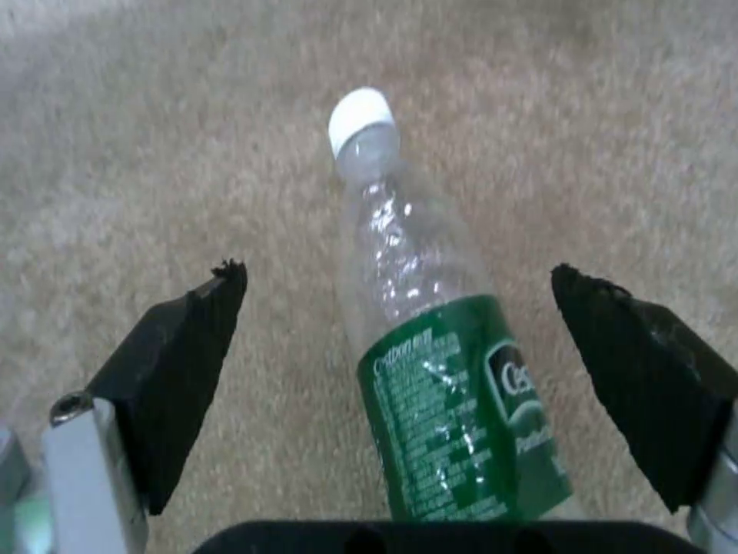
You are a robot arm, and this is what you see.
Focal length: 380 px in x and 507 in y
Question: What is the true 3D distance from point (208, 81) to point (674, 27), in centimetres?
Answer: 27.8 centimetres.

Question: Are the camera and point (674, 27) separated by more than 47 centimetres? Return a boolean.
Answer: False

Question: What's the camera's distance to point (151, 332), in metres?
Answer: 0.084 metres.

